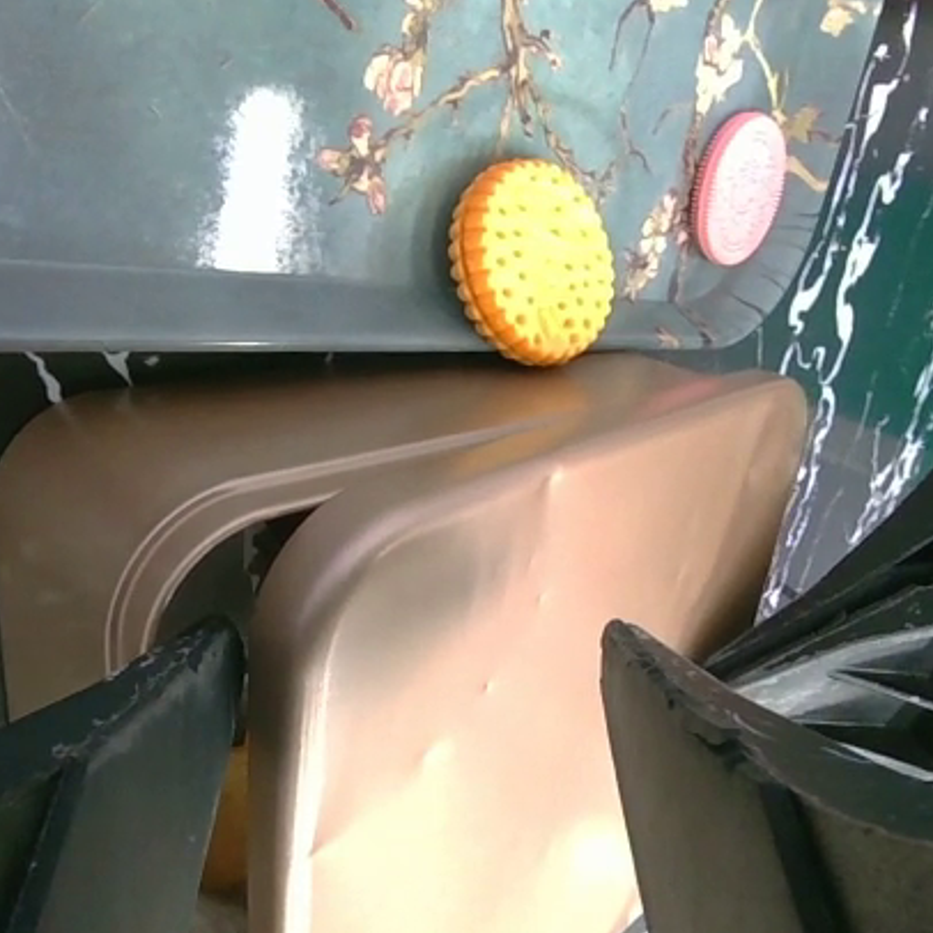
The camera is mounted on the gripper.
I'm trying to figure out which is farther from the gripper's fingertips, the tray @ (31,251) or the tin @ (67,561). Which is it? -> The tray
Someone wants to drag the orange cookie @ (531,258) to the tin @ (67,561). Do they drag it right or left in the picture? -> Left
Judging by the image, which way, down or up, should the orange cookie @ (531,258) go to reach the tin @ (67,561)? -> Down
